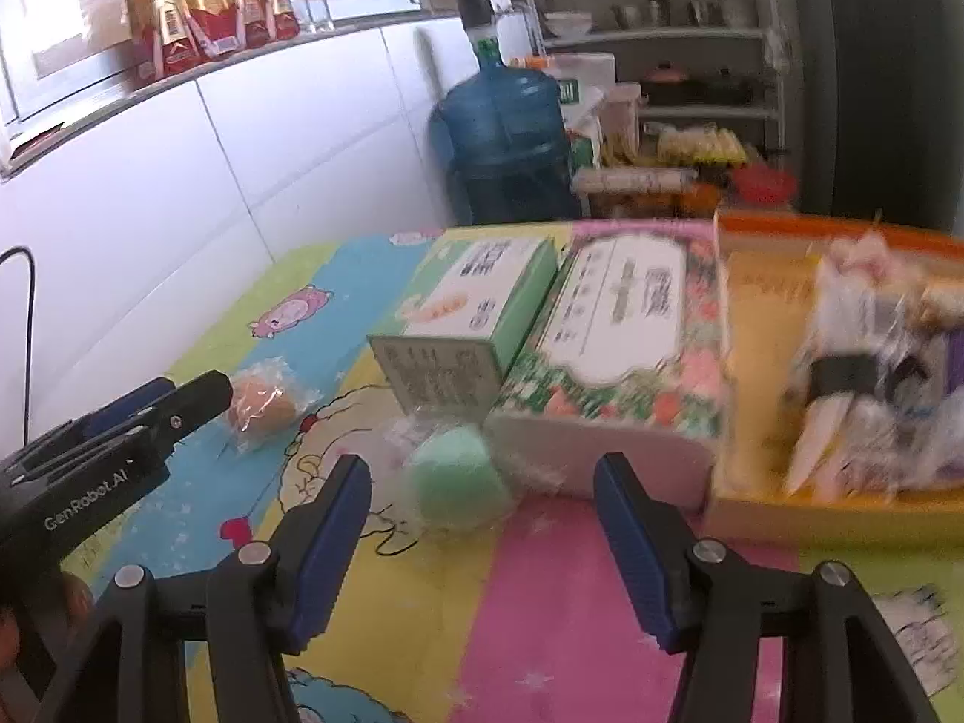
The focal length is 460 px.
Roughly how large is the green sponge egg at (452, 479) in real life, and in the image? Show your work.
Real size ≈ 4.1 cm
Opposite edges: (431, 436), (476, 527)
Size in pixels = sqrt((476 - 431)^2 + (527 - 436)^2) = 102 px
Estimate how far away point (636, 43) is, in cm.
163.8
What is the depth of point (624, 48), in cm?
166.9
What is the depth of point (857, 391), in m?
0.13
